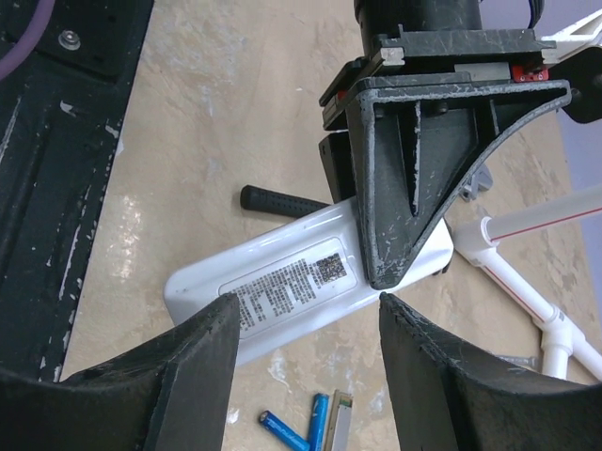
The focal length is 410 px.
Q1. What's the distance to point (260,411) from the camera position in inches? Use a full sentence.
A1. Point (260,411) sits 11.3 inches from the camera.

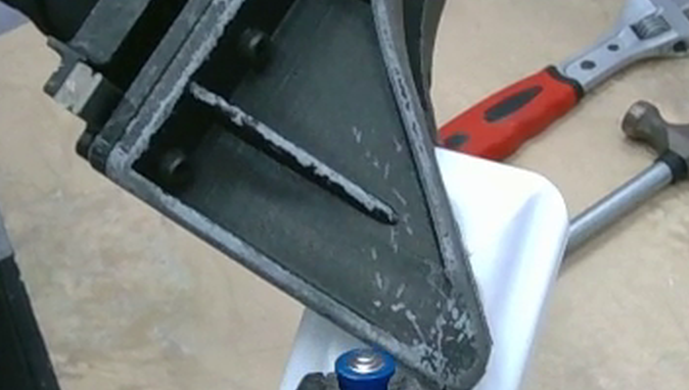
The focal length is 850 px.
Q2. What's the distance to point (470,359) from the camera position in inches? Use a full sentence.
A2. Point (470,359) sits 6.3 inches from the camera.

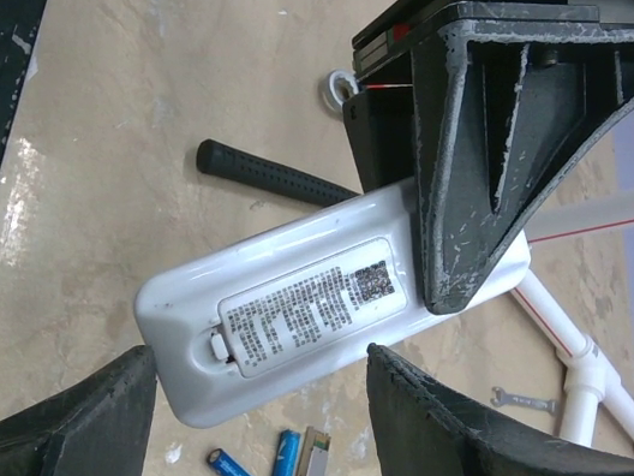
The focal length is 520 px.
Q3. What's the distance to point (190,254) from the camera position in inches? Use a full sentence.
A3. Point (190,254) sits 11.1 inches from the camera.

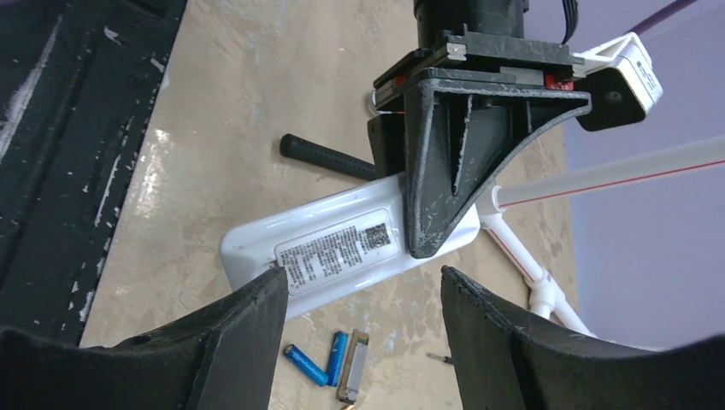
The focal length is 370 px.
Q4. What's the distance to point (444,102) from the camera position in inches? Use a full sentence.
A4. Point (444,102) sits 6.9 inches from the camera.

